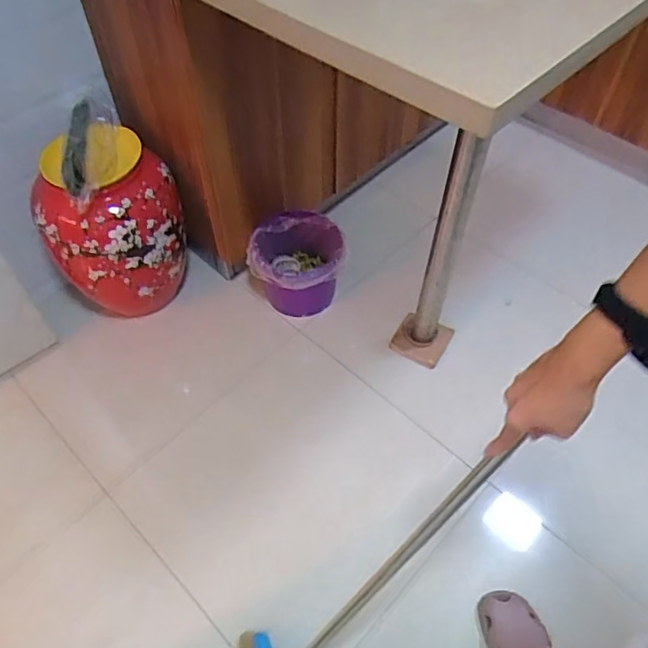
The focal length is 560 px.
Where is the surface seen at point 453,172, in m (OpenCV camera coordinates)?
(0.243, -0.284, 1.049)

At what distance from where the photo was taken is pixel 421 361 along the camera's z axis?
1.411 meters

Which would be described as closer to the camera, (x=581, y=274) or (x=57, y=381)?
(x=57, y=381)

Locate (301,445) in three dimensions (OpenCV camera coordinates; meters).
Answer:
(-0.056, 0.296, 1.363)

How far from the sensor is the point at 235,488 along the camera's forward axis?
49.99 inches

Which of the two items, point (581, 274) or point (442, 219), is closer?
point (442, 219)

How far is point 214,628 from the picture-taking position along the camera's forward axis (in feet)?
3.450

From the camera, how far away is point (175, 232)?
1299mm

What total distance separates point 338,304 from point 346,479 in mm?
478

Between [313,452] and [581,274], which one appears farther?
[581,274]

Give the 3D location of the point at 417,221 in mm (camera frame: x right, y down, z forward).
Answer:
(317, -348, 1899)

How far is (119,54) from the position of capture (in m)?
1.127

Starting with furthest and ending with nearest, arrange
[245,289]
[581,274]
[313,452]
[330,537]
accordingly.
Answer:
[581,274] > [245,289] > [313,452] > [330,537]

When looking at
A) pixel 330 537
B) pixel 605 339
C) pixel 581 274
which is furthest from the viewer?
pixel 581 274

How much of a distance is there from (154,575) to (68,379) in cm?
54.1

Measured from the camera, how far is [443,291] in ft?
4.429

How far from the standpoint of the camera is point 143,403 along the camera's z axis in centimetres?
149.8

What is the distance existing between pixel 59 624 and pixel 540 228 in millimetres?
1638

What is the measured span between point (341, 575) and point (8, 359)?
89.6cm

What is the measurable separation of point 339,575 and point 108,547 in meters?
0.475

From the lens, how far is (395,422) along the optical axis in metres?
1.412

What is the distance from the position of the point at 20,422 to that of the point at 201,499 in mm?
479

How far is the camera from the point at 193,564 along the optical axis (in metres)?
1.130
